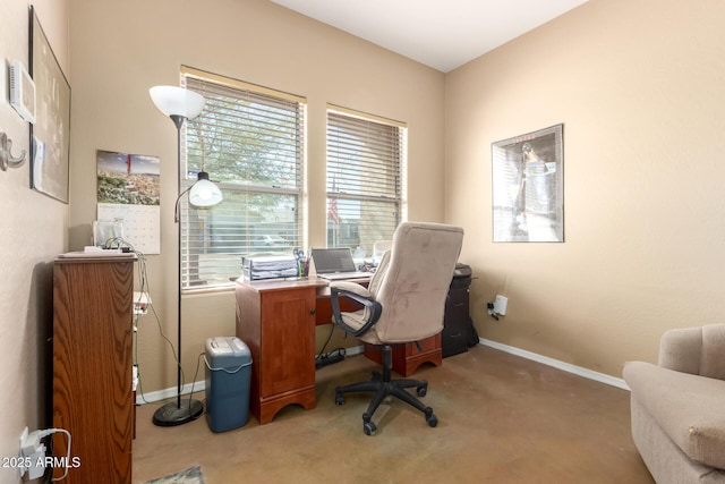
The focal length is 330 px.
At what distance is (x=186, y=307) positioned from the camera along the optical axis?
2.27 m

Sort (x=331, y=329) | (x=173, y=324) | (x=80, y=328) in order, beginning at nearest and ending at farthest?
(x=80, y=328) < (x=173, y=324) < (x=331, y=329)

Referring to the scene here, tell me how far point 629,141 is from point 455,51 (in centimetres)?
184

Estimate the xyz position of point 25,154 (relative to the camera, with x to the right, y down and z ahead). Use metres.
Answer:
(-1.15, -0.30, 1.11)

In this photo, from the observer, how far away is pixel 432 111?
3.69 meters

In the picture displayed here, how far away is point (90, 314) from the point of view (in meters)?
1.27

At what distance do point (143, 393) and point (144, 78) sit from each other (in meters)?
2.06

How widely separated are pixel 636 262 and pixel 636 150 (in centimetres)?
81

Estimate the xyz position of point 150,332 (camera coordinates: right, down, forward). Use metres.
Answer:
(-1.40, 0.60, 2.15)

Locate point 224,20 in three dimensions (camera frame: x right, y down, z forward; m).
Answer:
(-1.01, -1.63, 2.40)

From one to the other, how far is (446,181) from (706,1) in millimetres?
2259

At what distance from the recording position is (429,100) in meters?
3.67

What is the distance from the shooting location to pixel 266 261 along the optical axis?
87.0 inches

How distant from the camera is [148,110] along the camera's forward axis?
214 cm

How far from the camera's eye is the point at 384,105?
3.30 meters

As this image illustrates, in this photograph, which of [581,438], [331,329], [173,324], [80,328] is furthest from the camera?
[331,329]

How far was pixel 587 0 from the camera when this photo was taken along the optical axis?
8.45 ft

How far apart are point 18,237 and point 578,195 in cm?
333

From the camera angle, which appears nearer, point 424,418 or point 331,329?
point 424,418

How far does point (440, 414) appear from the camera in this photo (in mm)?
2039

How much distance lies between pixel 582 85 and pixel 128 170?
134 inches

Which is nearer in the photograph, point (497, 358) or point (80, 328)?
point (80, 328)

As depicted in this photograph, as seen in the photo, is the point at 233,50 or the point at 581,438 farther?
the point at 233,50
